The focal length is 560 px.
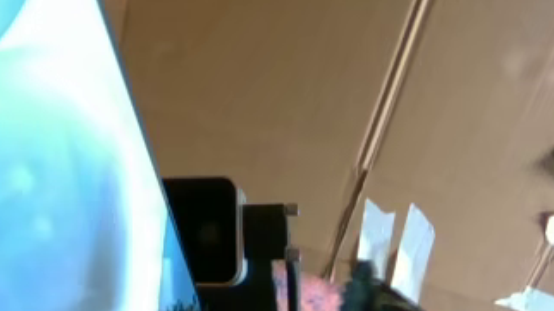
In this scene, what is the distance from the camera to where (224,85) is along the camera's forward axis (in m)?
0.887

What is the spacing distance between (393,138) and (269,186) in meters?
0.213

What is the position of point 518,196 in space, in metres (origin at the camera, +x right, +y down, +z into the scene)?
(0.358, 0.058, 0.916)

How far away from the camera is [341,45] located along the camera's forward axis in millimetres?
850

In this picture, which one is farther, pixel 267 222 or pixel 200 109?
pixel 200 109

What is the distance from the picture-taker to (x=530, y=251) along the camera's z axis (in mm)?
951

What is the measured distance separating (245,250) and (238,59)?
2.224ft

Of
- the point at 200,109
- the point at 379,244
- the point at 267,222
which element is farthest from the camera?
the point at 379,244

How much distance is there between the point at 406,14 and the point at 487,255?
40.8 cm

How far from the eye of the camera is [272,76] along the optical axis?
2.871 ft

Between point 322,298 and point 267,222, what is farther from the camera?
point 322,298

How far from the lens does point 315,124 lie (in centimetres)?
89.8

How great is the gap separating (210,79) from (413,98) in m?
0.309

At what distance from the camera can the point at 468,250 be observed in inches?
37.78

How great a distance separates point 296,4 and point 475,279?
1.737ft

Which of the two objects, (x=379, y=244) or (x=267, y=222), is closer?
(x=267, y=222)

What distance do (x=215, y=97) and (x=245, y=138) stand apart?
8.3cm

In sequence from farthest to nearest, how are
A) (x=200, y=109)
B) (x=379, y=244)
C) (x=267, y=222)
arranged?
(x=379, y=244), (x=200, y=109), (x=267, y=222)

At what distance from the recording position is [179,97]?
35.43 inches

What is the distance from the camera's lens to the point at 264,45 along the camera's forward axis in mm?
859

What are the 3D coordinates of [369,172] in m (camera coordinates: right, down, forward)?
(0.140, 0.025, 0.921)

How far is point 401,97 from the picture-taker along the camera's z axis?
0.872m

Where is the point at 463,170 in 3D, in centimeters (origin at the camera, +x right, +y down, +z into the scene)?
(27.7, 2.0, 90.7)
